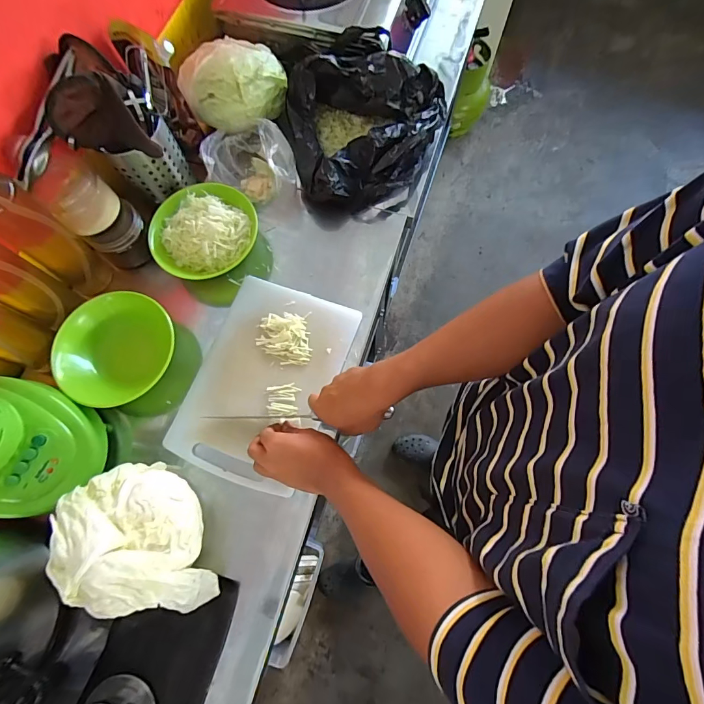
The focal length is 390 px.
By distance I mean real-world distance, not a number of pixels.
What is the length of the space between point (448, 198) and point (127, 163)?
1264mm

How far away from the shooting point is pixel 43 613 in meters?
0.523

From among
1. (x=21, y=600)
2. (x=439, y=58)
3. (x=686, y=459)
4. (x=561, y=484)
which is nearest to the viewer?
(x=686, y=459)

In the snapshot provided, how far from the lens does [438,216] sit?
60.92 inches

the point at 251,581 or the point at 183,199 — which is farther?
the point at 183,199

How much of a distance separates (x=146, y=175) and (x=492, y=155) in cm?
147.0

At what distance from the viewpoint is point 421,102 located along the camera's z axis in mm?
705

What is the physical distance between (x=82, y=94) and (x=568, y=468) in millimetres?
662

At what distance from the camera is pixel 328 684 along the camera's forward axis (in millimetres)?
1124

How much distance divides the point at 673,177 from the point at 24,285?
6.950 feet

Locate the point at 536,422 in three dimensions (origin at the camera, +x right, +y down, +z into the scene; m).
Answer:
(0.150, 0.057, 0.319)

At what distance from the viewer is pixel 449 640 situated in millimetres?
276

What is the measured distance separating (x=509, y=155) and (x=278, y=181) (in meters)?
1.389

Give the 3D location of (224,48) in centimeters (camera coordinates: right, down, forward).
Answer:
(-21.0, -49.9, 64.6)

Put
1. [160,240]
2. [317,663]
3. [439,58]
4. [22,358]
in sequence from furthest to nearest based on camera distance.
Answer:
[317,663] → [439,58] → [160,240] → [22,358]

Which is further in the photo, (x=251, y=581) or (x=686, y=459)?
(x=251, y=581)

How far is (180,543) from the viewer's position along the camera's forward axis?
480 millimetres

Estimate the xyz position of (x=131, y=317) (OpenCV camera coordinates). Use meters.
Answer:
(-0.332, -0.052, 0.593)

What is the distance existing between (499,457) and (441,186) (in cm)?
145.1

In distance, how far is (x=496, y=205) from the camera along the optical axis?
62.15 inches

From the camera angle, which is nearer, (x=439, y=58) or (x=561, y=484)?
(x=561, y=484)

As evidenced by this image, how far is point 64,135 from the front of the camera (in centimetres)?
52.5

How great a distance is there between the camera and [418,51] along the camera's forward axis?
77.7 centimetres
